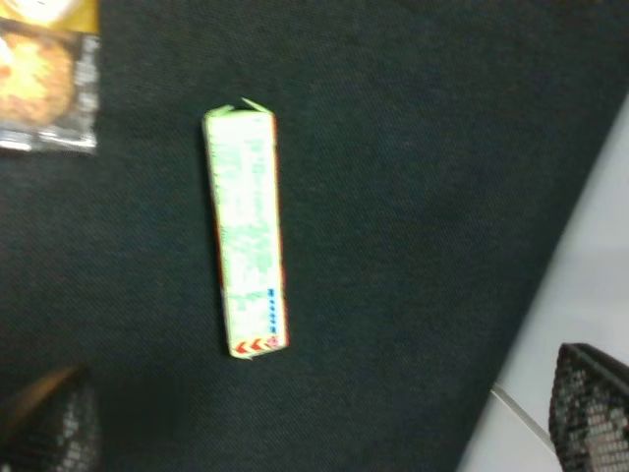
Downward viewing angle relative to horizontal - 60°
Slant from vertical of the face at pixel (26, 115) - 59°
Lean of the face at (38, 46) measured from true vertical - 77°
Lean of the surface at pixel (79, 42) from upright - 49°
